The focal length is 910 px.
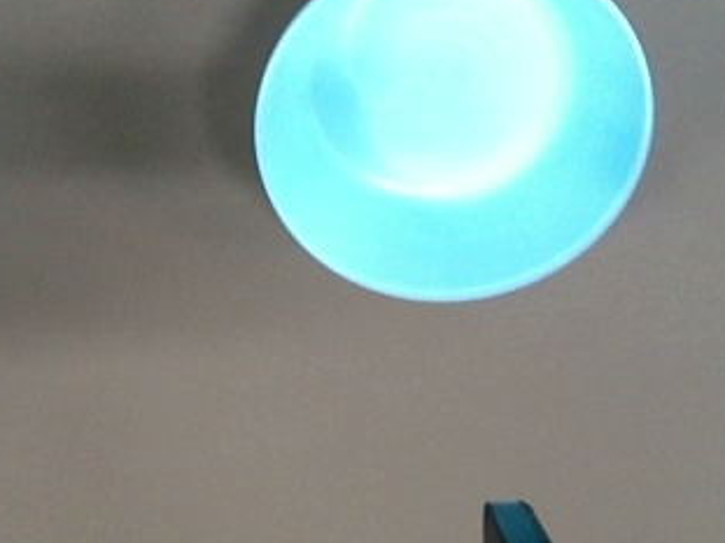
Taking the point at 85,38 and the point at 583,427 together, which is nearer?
the point at 85,38

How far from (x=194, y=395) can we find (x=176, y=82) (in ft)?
0.46

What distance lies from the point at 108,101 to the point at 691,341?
24.4 centimetres

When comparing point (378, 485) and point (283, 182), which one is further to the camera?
point (378, 485)

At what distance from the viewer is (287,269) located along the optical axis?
0.35m

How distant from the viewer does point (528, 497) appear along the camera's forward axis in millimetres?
420

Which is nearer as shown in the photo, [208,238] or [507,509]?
[507,509]

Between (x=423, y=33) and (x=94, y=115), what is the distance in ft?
0.39

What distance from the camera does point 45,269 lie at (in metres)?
0.35

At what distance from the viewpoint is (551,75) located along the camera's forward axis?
0.30 m

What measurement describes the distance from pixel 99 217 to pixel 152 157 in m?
0.03

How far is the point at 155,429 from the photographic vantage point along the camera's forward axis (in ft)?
1.29

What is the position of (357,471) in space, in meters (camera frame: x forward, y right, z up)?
(0.409, -0.003, -0.088)

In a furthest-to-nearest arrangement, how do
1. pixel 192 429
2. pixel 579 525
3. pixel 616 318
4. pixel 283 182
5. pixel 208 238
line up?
pixel 579 525, pixel 192 429, pixel 616 318, pixel 208 238, pixel 283 182

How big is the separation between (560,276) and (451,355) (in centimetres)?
5.5

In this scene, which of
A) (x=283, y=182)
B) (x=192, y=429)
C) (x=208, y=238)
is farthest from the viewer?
(x=192, y=429)

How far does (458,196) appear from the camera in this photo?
32.8 centimetres

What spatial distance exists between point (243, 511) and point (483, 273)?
185 mm

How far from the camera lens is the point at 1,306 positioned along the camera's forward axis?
355 mm

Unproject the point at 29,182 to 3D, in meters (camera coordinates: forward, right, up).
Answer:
(0.324, -0.124, 0.033)

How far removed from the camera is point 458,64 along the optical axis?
30.1cm

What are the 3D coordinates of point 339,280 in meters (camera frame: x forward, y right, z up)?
(0.353, -0.010, -0.003)

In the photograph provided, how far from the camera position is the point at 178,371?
376 millimetres
